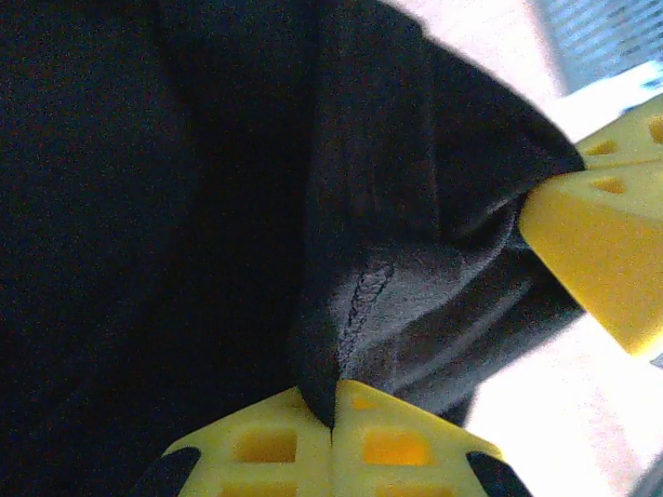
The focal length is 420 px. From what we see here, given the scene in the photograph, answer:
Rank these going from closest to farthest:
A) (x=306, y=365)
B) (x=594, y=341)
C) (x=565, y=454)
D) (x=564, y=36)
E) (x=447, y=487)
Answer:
(x=447, y=487) → (x=306, y=365) → (x=565, y=454) → (x=594, y=341) → (x=564, y=36)

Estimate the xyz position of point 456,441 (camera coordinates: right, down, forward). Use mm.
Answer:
(20, 30, 66)

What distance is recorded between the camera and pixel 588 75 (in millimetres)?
458

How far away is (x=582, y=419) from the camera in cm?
35.5

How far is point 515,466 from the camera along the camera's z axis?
293 millimetres

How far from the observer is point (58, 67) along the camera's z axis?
174mm

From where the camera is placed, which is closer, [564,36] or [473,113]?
[473,113]

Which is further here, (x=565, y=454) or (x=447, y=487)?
(x=565, y=454)

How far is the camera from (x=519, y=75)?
434 mm

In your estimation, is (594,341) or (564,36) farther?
(564,36)

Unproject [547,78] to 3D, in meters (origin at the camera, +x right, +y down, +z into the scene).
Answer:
(0.242, -0.190, 0.470)

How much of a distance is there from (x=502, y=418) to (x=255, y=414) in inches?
10.85

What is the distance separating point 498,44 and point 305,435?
1.505 ft

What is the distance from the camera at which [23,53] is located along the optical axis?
16.8cm

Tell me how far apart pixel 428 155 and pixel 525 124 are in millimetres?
22

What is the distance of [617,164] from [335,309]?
6.4cm

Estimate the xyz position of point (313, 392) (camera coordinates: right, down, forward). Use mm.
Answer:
(-3, 26, 77)

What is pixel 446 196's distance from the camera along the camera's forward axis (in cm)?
9.2

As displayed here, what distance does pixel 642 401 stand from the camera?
42.5 centimetres

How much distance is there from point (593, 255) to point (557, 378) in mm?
314

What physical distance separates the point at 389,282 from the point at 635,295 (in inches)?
1.86

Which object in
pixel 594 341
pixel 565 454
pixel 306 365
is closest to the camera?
pixel 306 365

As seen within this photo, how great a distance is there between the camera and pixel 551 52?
486 millimetres
